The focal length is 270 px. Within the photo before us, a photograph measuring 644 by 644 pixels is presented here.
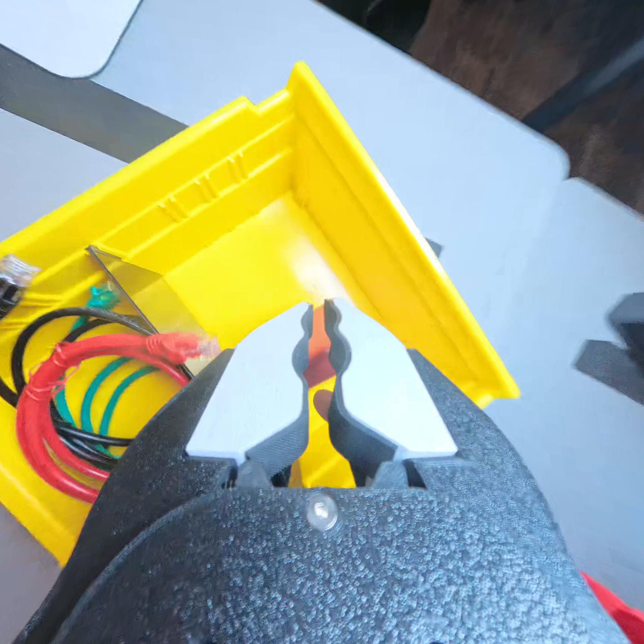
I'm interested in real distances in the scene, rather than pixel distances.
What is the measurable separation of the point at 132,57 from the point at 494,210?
33.5cm

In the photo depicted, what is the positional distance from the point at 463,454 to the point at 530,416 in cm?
30.8

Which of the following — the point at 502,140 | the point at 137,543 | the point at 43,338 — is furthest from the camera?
the point at 502,140

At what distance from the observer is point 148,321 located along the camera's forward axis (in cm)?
14.8

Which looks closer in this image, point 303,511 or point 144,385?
point 303,511

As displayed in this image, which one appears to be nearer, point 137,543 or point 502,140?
point 137,543

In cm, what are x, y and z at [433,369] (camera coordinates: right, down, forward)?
(3.6, 1.5, 8.7)

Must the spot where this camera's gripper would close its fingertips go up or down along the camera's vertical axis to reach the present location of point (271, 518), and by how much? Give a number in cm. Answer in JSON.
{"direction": "down", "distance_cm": 4.4}

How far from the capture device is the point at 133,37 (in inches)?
8.37

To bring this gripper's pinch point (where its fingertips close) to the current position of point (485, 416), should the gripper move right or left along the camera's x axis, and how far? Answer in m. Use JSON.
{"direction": "right", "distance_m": 0.044}

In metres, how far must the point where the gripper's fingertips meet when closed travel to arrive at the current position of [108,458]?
0.195

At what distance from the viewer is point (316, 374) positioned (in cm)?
15.6

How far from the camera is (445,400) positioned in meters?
0.076

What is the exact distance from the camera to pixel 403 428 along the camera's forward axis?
0.068m

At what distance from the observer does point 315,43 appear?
0.764 feet

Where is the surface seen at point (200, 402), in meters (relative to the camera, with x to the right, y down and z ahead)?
(-0.034, 0.022, 0.076)

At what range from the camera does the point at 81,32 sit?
0.204 m

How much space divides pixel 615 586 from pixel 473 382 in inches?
15.21

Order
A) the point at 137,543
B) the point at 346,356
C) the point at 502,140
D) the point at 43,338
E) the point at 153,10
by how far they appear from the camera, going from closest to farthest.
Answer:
the point at 137,543
the point at 346,356
the point at 43,338
the point at 153,10
the point at 502,140

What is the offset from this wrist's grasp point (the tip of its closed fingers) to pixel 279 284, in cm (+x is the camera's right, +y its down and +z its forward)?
(-3.6, -2.4, 9.1)

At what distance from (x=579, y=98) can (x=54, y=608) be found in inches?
17.39

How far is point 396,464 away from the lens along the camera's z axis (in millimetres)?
61

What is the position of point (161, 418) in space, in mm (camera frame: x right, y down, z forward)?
(-42, 25, 71)

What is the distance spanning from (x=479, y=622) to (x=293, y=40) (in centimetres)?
34.5

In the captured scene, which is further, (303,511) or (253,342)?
(253,342)

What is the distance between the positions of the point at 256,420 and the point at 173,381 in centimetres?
18.5

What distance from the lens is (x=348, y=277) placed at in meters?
0.244
